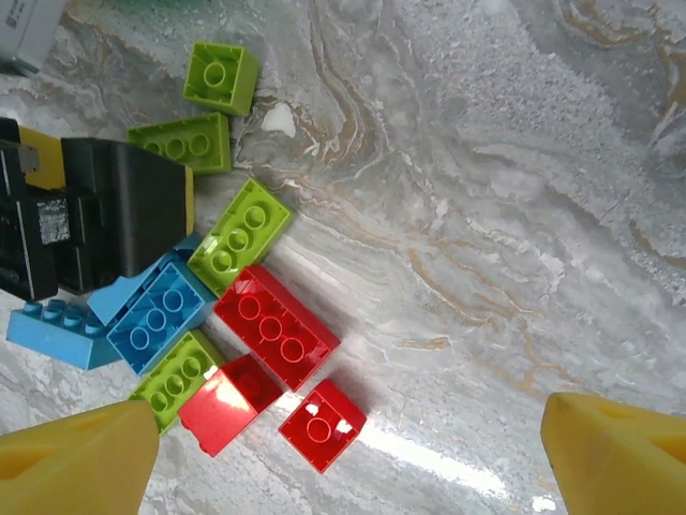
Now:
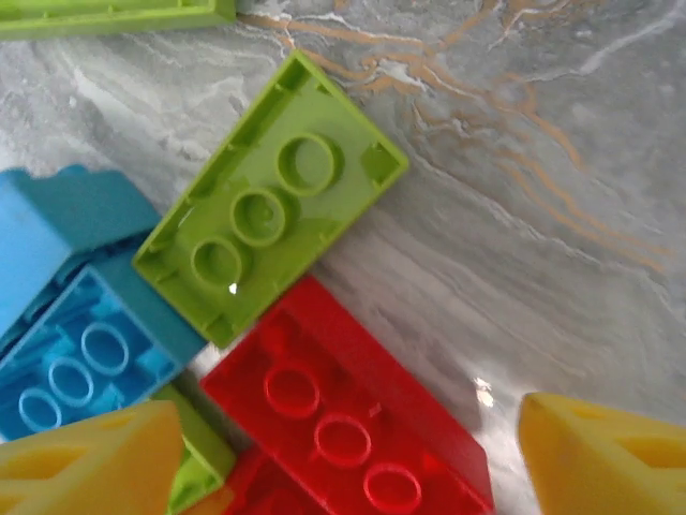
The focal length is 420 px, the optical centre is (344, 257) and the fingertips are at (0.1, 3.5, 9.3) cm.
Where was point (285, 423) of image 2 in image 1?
[247, 322]
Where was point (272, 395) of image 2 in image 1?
[241, 310]
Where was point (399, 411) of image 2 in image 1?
[294, 314]
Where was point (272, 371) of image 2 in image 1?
[242, 299]
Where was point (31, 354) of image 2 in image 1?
[139, 311]
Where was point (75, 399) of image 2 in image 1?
[157, 329]
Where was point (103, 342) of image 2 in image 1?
[173, 297]
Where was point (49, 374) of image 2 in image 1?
[146, 318]
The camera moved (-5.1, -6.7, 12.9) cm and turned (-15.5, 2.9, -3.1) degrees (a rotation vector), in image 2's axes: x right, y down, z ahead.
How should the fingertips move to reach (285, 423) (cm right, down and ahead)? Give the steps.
In image 1: (247, 322)
Lens distortion: small
With the camera's turn undone = (247, 322) rotated by (15.5, -2.9, 3.1) degrees = (224, 202)
Disparity in y = 202 - 423 = -221 px
Pixels from centre = 202 - 257 = -55 px
Depth = (focal length · move down - pixels from centre · move ahead) / disparity = (420 · (-6.7) - (-55) · 12.9) / (-221) = (-2814 - (-709.5)) / (-221) = -2104.5 / (-221) = 9.5 cm
Right of the camera = (x - centre x) · depth / focal length = (285 - 344) · 9.5 / 420 = -1.3 cm
Down from the camera = (y - centre y) · depth / focal length = (423 - 257) · 9.5 / 420 = 3.8 cm
From the fingertips = (right, down, depth) - fingertips = (-1.3, 3.8, 9.5) - (0.1, 3.5, 9.3) = (-1.4, 0.3, 0.2) cm
Between the fingers? yes
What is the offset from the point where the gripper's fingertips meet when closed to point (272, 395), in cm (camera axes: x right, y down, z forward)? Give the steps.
In image 1: (241, 310)
Lens distortion: small
With the camera's turn undone = (241, 310) rotated by (15.5, -2.9, 3.1) degrees = (218, 189)
Disparity in y = 189 - 395 = -206 px
Pixels from centre = 189 - 257 = -68 px
Depth = (focal length · move down - pixels from centre · move ahead) / disparity = (420 · (-6.7) - (-68) · 12.9) / (-206) = (-2814 - (-877.2)) / (-206) = -1936.8 / (-206) = 9.4 cm
Right of the camera = (x - centre x) · depth / focal length = (272 - 344) · 9.4 / 420 = -1.6 cm
Down from the camera = (y - centre y) · depth / focal length = (395 - 257) · 9.4 / 420 = 3.1 cm
From the fingertips = (right, down, depth) - fingertips = (-1.6, 3.1, 9.4) - (0.1, 3.5, 9.3) = (-1.7, -0.4, 0.1) cm
Between the fingers? yes
